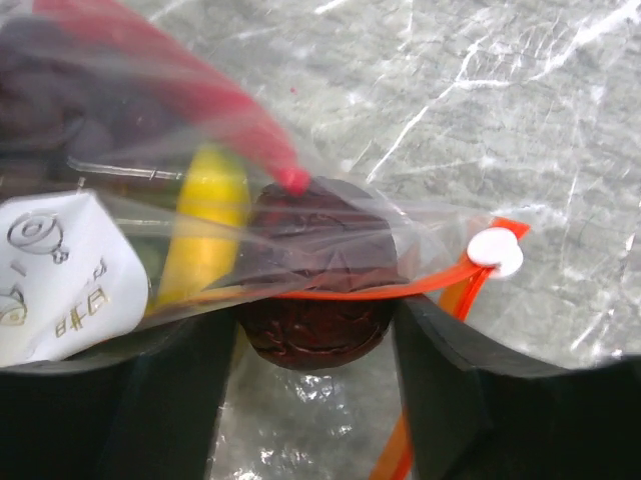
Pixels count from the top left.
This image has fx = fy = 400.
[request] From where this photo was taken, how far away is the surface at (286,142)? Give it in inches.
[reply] 7.7 inches
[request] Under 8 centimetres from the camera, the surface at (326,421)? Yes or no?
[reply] No
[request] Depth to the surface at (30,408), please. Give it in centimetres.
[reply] 4.8 centimetres
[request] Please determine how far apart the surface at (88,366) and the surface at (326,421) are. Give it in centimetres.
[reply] 13.3 centimetres
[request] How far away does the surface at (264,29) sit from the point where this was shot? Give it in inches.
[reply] 8.1 inches
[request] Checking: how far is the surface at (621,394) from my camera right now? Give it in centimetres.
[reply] 3.3 centimetres
